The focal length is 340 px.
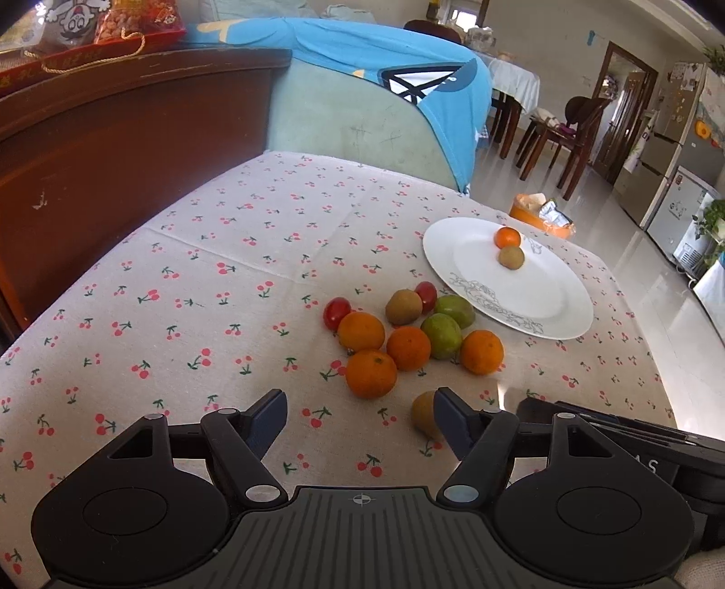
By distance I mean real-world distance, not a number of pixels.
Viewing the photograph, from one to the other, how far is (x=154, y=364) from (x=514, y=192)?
193.9cm

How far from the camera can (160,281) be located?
0.767 feet

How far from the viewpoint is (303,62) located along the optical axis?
0.396 metres

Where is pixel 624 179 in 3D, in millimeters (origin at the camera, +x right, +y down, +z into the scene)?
(2786, -1443, 2599)

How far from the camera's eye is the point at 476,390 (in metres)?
0.226

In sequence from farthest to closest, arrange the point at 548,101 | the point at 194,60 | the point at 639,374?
the point at 548,101
the point at 639,374
the point at 194,60

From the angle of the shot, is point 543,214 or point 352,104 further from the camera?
point 543,214

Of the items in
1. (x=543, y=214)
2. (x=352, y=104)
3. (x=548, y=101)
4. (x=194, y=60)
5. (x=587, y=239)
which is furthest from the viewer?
(x=548, y=101)

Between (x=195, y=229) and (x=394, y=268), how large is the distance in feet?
0.632

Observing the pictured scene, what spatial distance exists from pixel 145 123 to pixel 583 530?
38.6cm

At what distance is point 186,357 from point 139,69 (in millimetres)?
250

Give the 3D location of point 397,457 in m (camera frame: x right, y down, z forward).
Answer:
(0.019, 0.082, 0.181)

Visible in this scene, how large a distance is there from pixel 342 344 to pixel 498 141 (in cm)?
299.0

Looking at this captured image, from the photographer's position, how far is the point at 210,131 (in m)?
0.337

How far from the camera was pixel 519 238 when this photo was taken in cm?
36.5

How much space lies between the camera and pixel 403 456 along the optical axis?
182 mm

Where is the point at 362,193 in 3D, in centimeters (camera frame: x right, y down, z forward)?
(-0.1, -15.6, 41.8)

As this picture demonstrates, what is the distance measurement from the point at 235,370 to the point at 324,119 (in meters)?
0.412

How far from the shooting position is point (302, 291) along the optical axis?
260mm

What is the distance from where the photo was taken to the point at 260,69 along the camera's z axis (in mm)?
361

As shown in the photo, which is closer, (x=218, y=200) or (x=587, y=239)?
(x=218, y=200)

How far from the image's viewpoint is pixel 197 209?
311mm

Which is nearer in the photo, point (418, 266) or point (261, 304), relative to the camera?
point (261, 304)
